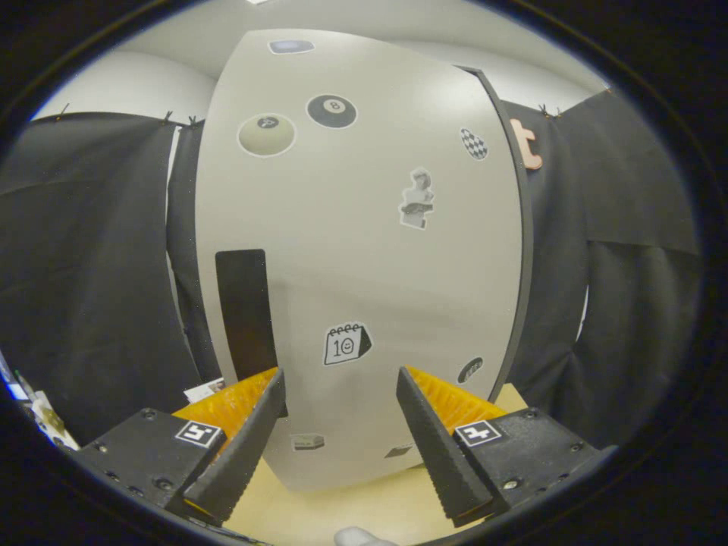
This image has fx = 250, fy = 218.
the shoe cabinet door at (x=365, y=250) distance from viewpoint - 19.0 cm
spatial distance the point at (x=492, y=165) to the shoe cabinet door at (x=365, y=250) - 20.2 cm
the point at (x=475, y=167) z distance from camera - 22.6 cm
